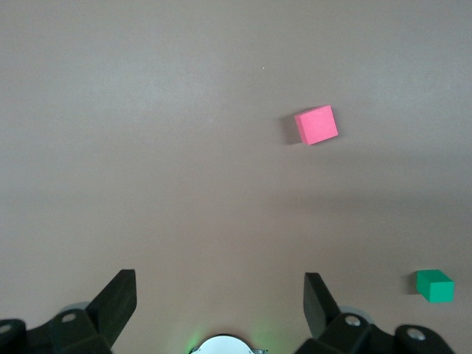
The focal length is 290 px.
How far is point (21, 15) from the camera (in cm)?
56.5
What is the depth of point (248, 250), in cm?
66.0
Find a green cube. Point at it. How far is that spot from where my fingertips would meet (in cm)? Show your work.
Where the fingertips would meet: pixel (220, 288), depth ≈ 16.4 cm
Green cube: pixel (435, 285), depth ≈ 61.0 cm
Ahead = object depth − fingertip depth = 61.0 − 16.4 = 44.6 cm
Right of the fingertips ≈ 43.5 cm
Down from the fingertips ≈ 16.5 cm
Distance = √(ahead² + right² + down²) = √(44.6² + 43.5² + 16.5²) = 64.4 cm
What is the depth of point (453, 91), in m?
0.57
